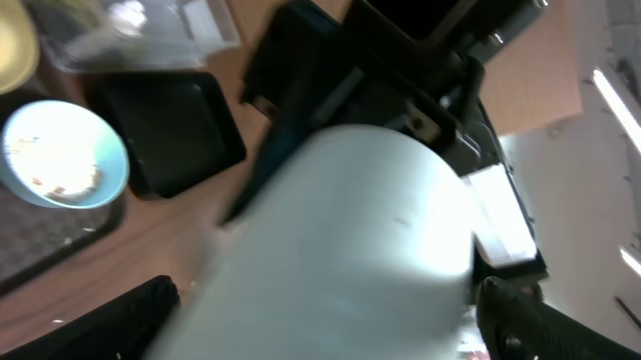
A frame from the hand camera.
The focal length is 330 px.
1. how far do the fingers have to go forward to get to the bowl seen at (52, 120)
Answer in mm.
276 millimetres
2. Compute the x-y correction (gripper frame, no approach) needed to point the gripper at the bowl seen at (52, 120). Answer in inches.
11.7 inches to the left, then 1.0 inches down
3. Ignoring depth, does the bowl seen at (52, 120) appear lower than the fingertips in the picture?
no
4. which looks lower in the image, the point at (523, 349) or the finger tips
the point at (523, 349)
